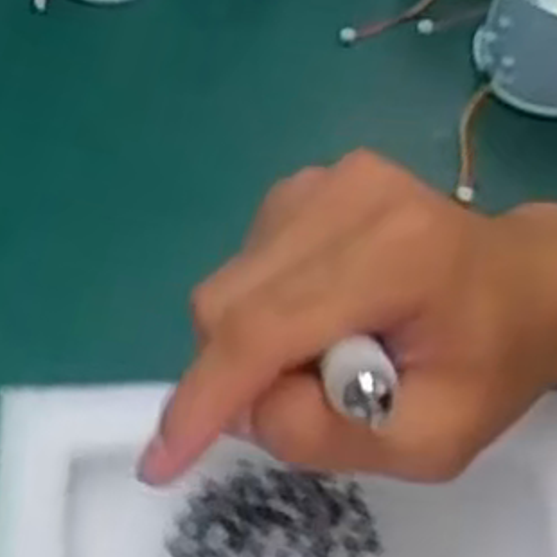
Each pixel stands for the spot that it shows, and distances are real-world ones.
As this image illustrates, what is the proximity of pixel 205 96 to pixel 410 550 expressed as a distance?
0.644 ft

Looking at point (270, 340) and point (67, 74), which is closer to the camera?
point (270, 340)

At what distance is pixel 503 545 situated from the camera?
37.8 cm

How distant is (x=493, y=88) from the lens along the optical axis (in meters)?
0.474

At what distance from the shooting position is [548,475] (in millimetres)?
381

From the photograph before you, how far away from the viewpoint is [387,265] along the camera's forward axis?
0.295 m

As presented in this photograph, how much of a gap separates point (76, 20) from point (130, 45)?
0.025m

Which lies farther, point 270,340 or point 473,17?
point 473,17

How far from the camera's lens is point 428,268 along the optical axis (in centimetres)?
29.6

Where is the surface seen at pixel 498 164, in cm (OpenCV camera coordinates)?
(7.9, -4.1, 46.6)

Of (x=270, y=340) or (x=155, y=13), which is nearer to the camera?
(x=270, y=340)

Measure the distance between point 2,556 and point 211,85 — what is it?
20.1cm

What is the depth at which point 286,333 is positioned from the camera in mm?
289

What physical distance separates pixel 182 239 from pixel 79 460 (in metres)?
0.110

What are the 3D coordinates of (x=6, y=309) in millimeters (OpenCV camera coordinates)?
(-94, 11, 442)

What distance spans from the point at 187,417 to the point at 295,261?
4.4cm

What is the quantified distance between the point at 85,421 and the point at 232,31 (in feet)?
0.610

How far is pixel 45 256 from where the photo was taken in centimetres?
45.5

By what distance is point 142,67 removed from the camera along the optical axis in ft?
1.607

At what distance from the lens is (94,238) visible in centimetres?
46.1

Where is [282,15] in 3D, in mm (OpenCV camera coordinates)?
(2, -104, 504)
